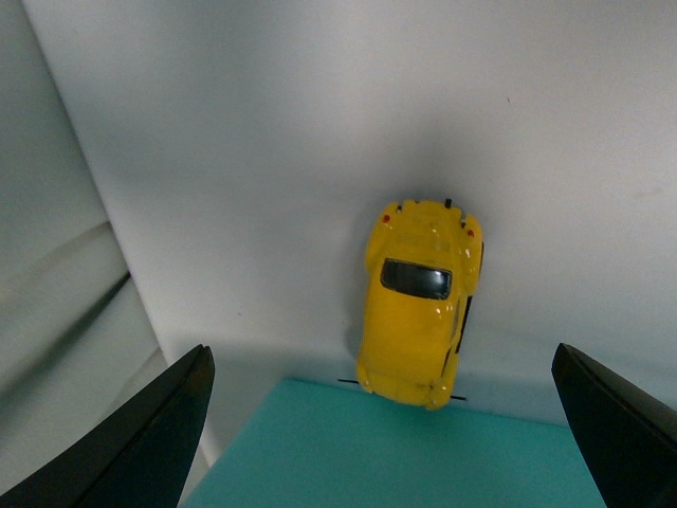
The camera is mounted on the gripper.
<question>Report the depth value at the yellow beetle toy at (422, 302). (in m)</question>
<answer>0.154</answer>
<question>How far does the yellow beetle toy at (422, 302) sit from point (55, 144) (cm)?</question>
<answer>18.2</answer>
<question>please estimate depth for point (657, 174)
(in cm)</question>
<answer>14.9</answer>
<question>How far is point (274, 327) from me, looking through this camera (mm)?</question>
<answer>240</answer>
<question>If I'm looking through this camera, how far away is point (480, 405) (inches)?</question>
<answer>8.5</answer>
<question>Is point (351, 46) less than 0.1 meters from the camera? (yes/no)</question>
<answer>No</answer>
